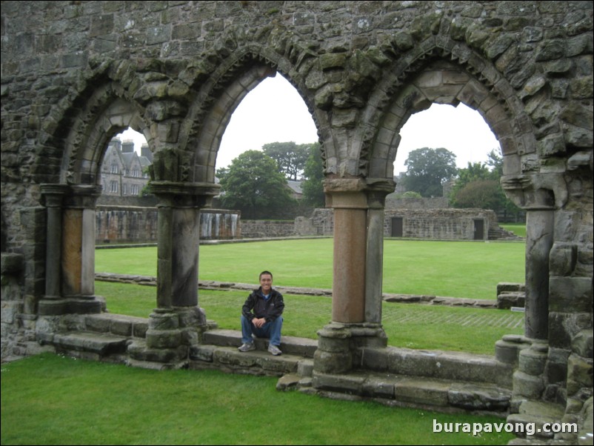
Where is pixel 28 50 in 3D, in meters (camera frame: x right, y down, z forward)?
(-3.90, -2.50, 8.64)

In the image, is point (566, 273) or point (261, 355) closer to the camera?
point (566, 273)

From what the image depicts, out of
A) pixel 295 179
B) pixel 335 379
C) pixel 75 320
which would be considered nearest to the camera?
pixel 335 379

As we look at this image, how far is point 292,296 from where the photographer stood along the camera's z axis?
12148 mm

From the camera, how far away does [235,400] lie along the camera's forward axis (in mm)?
5910

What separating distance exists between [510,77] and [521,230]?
40545 mm

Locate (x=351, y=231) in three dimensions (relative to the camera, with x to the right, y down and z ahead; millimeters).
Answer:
(591, 92, 6449)

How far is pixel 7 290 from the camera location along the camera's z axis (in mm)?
8664

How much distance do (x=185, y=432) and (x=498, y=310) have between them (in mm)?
7220

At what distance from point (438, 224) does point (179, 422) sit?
36.1 m

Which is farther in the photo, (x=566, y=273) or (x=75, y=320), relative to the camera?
(x=75, y=320)

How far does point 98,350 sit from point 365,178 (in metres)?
4.05

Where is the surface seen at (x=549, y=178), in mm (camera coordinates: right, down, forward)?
(2260, -400, 5309)

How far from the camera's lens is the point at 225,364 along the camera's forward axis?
7027 mm

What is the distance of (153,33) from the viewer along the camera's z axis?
7602 mm

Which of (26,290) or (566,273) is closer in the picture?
(566,273)

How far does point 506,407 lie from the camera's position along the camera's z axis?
5.43 m

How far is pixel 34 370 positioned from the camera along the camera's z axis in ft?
23.5

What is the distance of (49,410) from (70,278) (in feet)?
10.6

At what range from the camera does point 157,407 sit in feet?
18.7

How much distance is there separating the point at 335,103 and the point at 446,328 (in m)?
4.12

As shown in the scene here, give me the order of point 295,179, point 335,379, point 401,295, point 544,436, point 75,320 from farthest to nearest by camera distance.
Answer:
point 295,179, point 401,295, point 75,320, point 335,379, point 544,436

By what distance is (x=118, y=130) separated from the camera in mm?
8508
